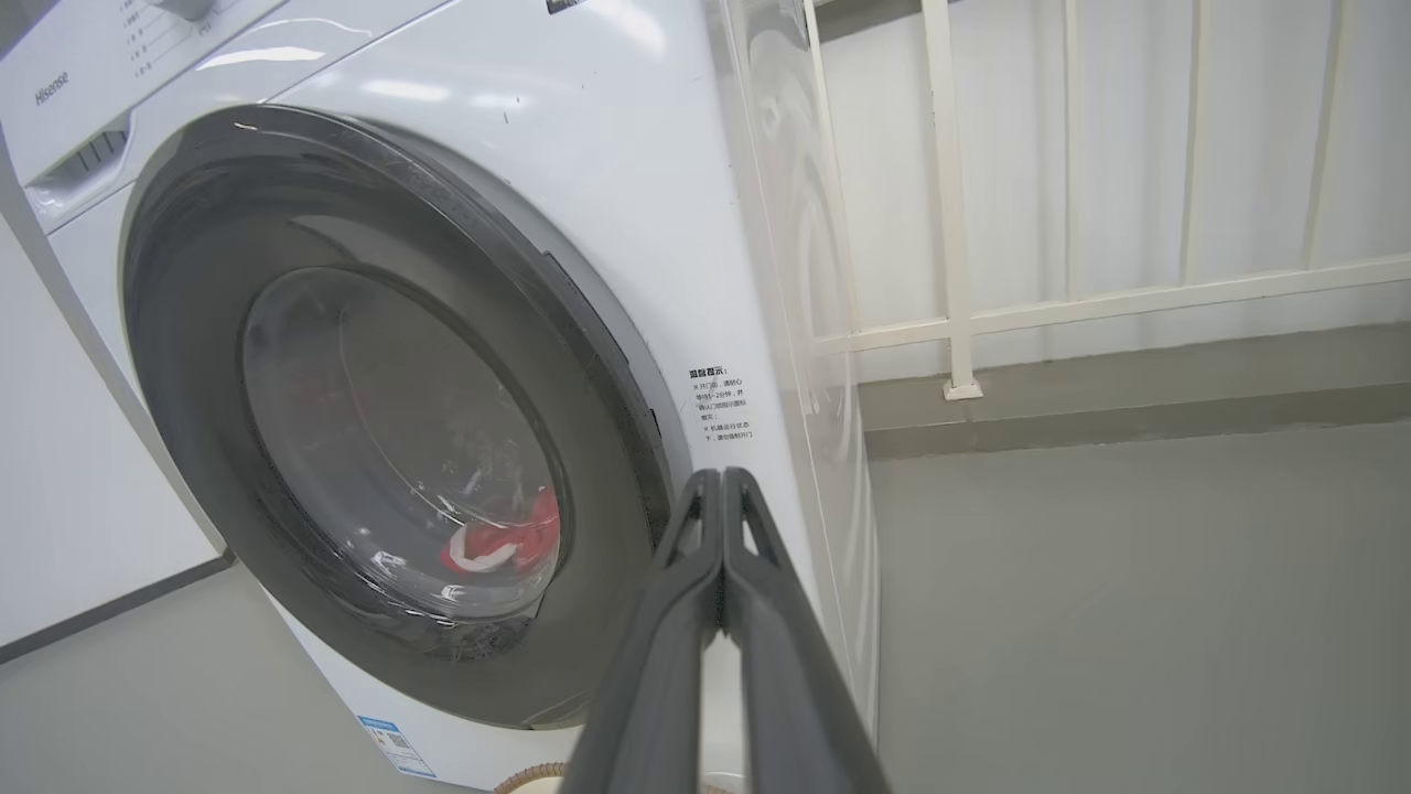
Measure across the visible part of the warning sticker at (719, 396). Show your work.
Real span ≈ 4.6 cm
Edges: (714, 366), (728, 440)
Apparent span = √((728 - 714)² + (440 - 366)²) = 75 px
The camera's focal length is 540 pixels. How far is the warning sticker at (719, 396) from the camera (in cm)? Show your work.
Distance from the camera = focal length · real span / apparent span = 540 · 4.6 / 75 = 33.1 cm
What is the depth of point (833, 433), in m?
0.48
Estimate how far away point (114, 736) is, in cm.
98.1
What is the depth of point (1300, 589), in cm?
64.7
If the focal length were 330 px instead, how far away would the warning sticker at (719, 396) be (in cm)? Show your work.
Distance from the camera = focal length · real span / apparent span = 330 · 4.6 / 75 = 20.2 cm
